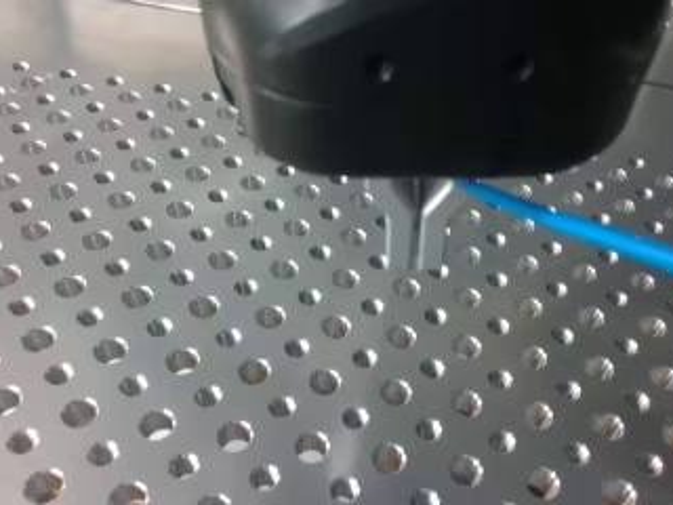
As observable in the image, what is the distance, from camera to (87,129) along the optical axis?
0.279 meters

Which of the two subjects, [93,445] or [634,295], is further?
[634,295]

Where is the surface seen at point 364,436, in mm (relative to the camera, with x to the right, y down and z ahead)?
(8, 51, 174)

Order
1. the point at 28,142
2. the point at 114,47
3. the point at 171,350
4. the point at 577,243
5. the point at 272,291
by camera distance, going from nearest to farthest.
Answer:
the point at 171,350 < the point at 272,291 < the point at 577,243 < the point at 28,142 < the point at 114,47

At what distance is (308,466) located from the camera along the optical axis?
0.167m

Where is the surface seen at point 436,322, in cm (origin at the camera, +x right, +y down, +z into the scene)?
(3.4, 2.4, 21.3)

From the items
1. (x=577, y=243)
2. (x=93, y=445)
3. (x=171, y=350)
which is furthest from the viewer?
(x=577, y=243)

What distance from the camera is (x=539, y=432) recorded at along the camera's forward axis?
0.582 feet

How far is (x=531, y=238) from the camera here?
0.792 ft

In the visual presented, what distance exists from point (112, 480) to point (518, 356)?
0.396 ft

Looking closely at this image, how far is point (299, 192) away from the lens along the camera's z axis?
0.847 ft

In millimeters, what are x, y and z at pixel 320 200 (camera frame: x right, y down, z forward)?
(-6, -20, 252)

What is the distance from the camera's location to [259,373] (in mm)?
191

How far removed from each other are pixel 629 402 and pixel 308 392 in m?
0.097

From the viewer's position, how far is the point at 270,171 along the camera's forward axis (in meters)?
0.264

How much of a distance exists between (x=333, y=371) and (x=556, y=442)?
6.7cm

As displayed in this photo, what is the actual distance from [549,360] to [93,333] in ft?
0.460

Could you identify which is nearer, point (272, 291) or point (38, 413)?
point (38, 413)

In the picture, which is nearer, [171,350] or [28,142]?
[171,350]

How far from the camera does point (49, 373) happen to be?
187 mm

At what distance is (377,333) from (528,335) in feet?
0.163

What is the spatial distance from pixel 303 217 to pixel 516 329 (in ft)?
0.293

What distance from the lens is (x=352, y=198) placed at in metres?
0.255
